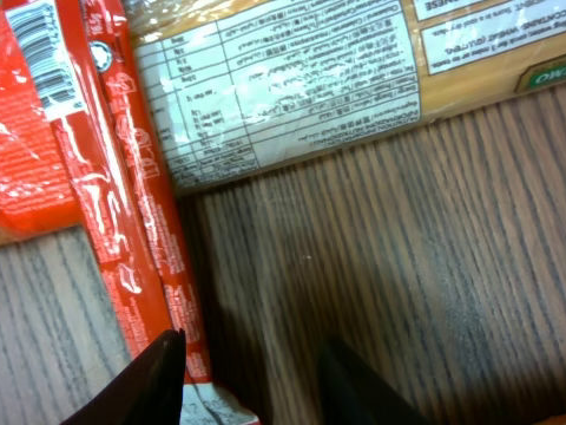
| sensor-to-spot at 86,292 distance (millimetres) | 137 |
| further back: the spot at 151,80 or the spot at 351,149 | spot at 351,149 |
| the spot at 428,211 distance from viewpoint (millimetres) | 127 |
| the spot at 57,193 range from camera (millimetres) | 113 |
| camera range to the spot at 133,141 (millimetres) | 101 |
